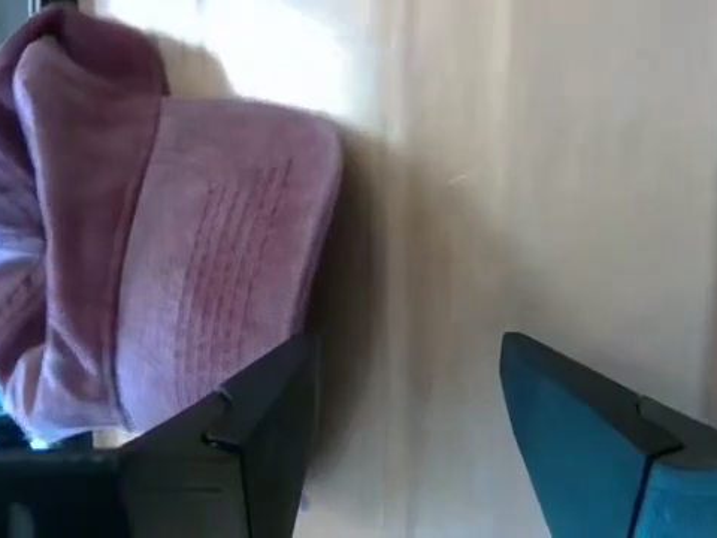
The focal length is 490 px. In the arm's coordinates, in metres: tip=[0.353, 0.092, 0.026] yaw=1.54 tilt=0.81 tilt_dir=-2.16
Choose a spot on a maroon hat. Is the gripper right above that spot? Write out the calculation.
Maroon hat: pixel (151, 254)
Going straight down, the gripper lands at: (476, 349)
Error right in the picture ≈ -0.087 m
Error up in the picture ≈ 0.026 m
Picture right, in the arm's axes = (cos(yaw), sin(yaw)) = (cos(1.54), sin(1.54)) = (0.031, 1.000)
Picture up, in the arm's axes = (-sin(yaw), cos(yaw)) = (-1.000, 0.031)
Move = error right · picture right + error up · picture up = -0.087 · (0.031, 1.000) + 0.026 · (-1.000, 0.031) = (-0.029, -0.086) m
Goal = tip + move = (0.353, 0.092) + (-0.029, -0.086) = (0.324, 0.006) m
Length of the move = √((-0.029)² + (-0.086)²) = 0.091 m
Lined up (within 0.02 m)? 0.091 ≥ 0.02, so no
